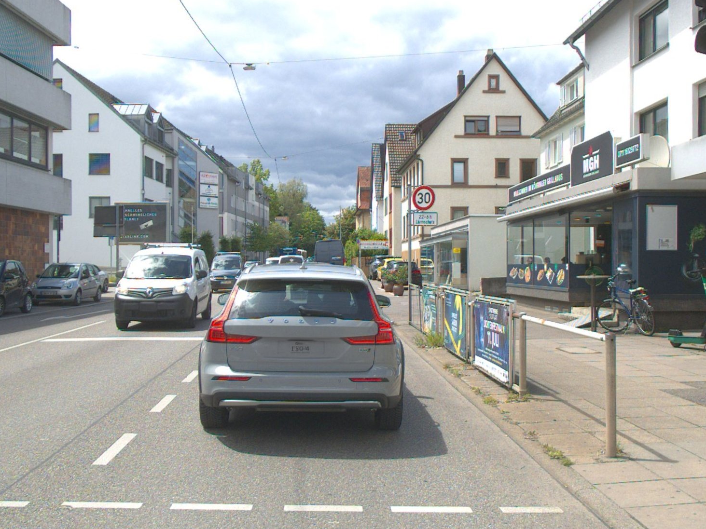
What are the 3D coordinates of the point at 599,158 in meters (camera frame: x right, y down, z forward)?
(5.70, -2.33, 18.18)

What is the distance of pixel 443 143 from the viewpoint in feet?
158

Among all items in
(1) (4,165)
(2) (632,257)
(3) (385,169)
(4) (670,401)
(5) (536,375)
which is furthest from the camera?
(3) (385,169)

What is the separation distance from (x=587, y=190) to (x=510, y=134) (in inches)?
1195

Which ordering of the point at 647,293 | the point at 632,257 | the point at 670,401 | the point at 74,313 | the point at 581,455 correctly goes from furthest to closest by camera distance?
1. the point at 74,313
2. the point at 632,257
3. the point at 647,293
4. the point at 670,401
5. the point at 581,455

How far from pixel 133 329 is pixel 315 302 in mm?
10445

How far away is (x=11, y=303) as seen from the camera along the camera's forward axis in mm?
22123

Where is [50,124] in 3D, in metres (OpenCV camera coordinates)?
(-13.00, -5.75, 33.27)

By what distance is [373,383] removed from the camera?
6.18 meters

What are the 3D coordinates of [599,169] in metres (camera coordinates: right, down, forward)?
(5.68, -2.09, 18.10)

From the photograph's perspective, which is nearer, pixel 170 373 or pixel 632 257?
pixel 170 373

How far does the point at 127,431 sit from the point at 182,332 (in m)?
9.60

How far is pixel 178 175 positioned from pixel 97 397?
6344cm

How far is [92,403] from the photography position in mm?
8259

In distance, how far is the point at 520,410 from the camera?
25.9ft

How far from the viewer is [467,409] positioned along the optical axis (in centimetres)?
827

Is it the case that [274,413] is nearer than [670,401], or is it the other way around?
[274,413]

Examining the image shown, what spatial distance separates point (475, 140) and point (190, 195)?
105ft

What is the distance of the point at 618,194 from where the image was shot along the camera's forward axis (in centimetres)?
1692

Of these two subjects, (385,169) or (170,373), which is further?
(385,169)

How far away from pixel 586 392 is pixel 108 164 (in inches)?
2404

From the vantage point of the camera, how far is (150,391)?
9.13 meters

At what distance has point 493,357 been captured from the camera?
9991 millimetres
